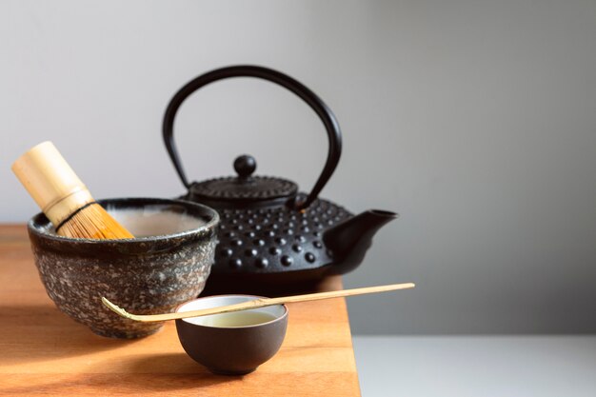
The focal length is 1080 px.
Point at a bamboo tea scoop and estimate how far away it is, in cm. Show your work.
Location: (253, 303)
Endpoints: (110, 308), (413, 286)
Size in the image = √((413 - 110)² + (308 - 286)²) = 304 px
True size ≈ 17.8 cm
Depth = focal length × true size / size in the image = 1080 × 17.8 / 304 = 63.2 cm
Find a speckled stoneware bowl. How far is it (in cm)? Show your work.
Location: (129, 263)
Endpoints: (45, 286), (214, 240)
Size in the image = √((214 - 45)² + (286 - 240)²) = 175 px
True size ≈ 10.5 cm
Depth = focal length × true size / size in the image = 1080 × 10.5 / 175 = 64.8 cm
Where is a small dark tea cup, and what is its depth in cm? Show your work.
Location: (231, 334)
Endpoints: (178, 335), (285, 333)
Size in the image = √((285 - 178)² + (335 - 333)²) = 107 px
True size ≈ 6.1 cm
Depth = focal length × true size / size in the image = 1080 × 6.1 / 107 = 61.6 cm
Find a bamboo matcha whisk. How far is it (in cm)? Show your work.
Location: (65, 195)
Endpoints: (23, 154), (121, 238)
Size in the image = √((121 - 23)² + (238 - 154)²) = 129 px
True size ≈ 8.1 cm
Depth = focal length × true size / size in the image = 1080 × 8.1 / 129 = 67.8 cm
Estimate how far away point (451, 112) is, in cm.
94.4
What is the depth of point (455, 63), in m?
0.93
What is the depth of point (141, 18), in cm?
94.2
